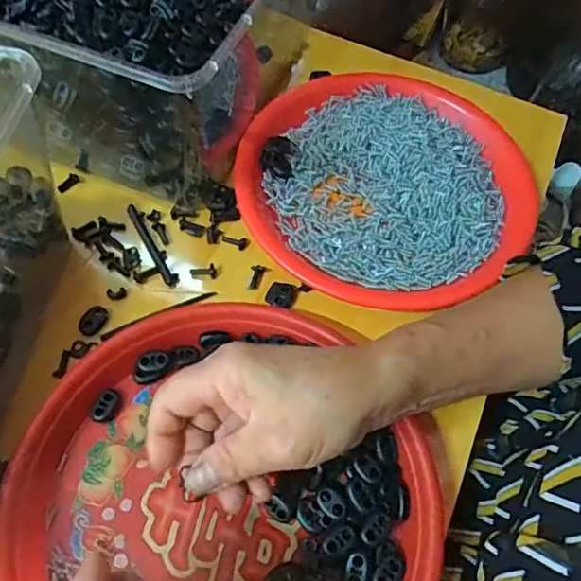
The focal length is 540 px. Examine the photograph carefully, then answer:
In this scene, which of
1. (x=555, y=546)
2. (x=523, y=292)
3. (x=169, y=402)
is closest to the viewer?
(x=555, y=546)

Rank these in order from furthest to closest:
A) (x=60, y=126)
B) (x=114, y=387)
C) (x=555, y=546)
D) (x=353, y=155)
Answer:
(x=353, y=155) > (x=60, y=126) > (x=114, y=387) > (x=555, y=546)

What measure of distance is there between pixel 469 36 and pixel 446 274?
103.9 cm

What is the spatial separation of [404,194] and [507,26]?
99.0cm

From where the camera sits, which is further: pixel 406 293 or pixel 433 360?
pixel 406 293

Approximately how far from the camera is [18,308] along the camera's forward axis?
1.217 feet

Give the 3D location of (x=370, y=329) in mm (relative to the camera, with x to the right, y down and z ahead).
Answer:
(56, 27, 376)

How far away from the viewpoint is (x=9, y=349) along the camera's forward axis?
0.36 metres

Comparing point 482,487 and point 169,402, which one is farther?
point 482,487

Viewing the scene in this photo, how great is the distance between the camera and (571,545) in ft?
0.71

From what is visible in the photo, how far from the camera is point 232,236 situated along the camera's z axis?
41.6 centimetres

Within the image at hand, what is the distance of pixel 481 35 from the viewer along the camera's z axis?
3.982ft

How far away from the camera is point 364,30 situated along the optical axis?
4.248 feet

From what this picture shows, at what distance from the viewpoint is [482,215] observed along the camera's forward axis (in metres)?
0.41

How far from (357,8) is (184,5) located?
87.9 cm

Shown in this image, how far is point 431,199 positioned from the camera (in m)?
0.41

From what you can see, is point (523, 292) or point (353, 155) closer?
point (523, 292)

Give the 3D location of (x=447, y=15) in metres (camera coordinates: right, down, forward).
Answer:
(0.339, -0.595, 1.163)

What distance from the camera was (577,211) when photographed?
110.9 centimetres

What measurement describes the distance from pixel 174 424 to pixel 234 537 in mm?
90

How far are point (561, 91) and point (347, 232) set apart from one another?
0.84 meters

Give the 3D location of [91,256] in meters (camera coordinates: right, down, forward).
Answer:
(-0.147, -0.025, 0.396)

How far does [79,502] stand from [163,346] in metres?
0.10
